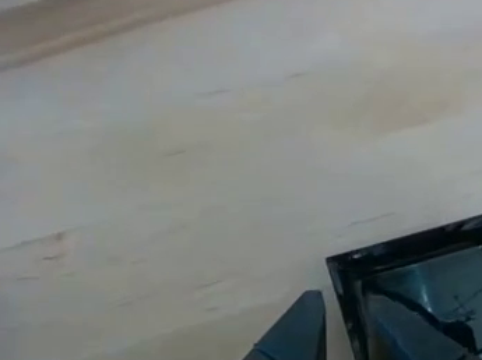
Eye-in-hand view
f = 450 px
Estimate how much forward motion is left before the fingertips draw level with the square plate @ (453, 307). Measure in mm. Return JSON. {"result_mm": 30}
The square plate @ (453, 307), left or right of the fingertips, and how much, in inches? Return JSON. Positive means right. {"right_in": 1.4}
